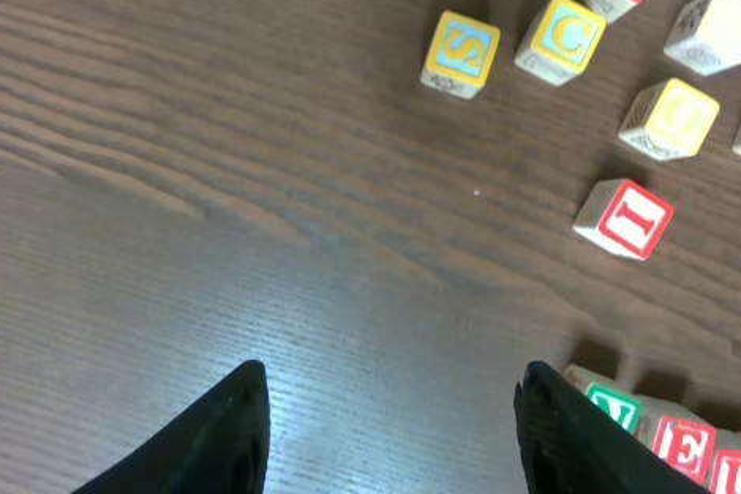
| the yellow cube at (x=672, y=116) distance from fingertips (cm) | 22.5 |
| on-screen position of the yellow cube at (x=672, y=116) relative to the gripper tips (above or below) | above |
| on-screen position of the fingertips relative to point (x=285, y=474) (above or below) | above |
